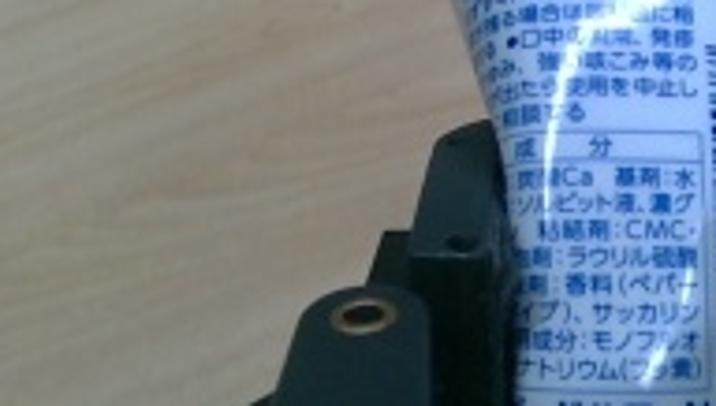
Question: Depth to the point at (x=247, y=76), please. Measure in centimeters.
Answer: 30.6 centimeters

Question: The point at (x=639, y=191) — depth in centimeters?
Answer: 8.3 centimeters

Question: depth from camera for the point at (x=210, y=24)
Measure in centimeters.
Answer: 32.1 centimeters

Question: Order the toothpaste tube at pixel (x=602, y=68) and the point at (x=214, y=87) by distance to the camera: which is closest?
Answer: the toothpaste tube at pixel (x=602, y=68)

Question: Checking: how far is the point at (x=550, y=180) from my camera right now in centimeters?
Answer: 8.5 centimeters

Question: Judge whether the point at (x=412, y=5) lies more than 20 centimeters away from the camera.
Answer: yes

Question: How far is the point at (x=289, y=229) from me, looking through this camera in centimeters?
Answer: 27.3 centimeters

